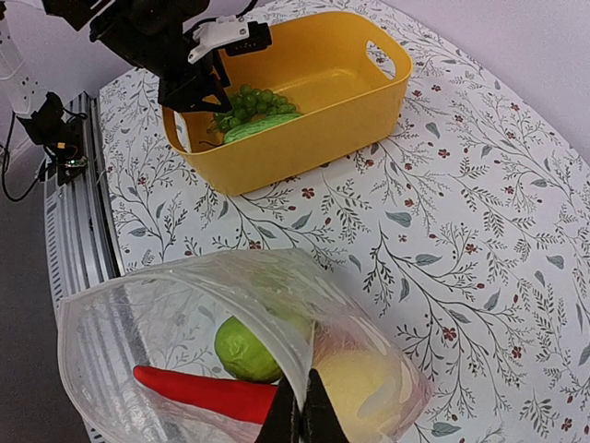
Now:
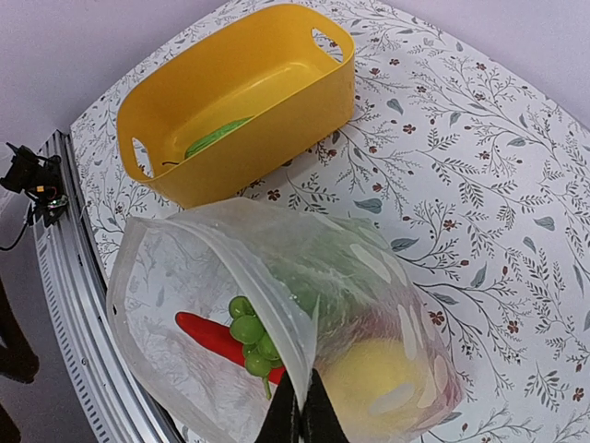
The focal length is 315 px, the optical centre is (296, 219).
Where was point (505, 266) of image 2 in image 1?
[516, 294]
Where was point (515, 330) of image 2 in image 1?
[518, 356]
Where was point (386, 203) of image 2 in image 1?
[416, 219]
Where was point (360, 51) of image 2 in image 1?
hidden
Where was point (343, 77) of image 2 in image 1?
[395, 94]
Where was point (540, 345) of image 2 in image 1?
[539, 373]
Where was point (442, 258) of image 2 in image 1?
[460, 279]
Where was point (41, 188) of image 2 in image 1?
[61, 145]
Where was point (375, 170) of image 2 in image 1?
[408, 186]
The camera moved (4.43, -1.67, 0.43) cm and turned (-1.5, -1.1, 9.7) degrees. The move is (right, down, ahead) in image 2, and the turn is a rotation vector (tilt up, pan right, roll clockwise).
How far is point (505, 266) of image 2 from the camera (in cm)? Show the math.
In image 1: (516, 294)
Lens distortion: too large to triangulate
Depth ≈ 29.4 cm
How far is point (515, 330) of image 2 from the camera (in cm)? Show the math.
In image 1: (518, 356)
Lens distortion: too large to triangulate
Depth ≈ 26.5 cm
